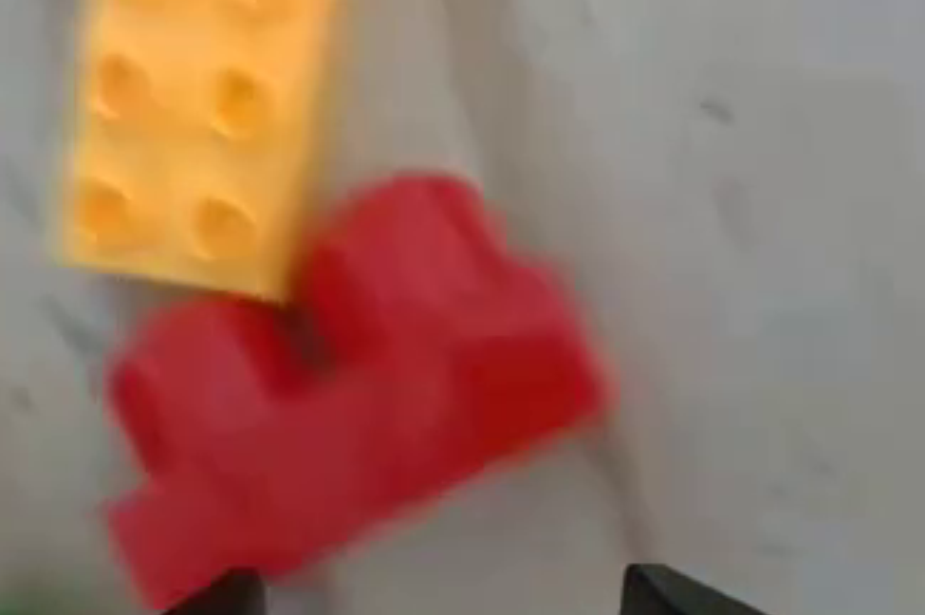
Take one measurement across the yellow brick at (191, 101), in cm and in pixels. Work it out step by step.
Actual size ≈ 3.1 cm
Edges: (76, 89), (320, 115)
Apparent size = sqrt((320 - 76)^2 + (115 - 89)^2) = 245 px
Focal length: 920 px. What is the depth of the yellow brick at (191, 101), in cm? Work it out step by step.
Distance = focal length * actual size / apparent size = 920 * 3.1 / 245 = 11.6 cm
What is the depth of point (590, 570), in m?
0.137
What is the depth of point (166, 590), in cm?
12.6
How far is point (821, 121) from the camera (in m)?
0.125
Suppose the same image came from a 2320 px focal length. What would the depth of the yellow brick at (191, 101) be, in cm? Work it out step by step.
Distance = focal length * actual size / apparent size = 2320 * 3.1 / 245 = 29.4 cm
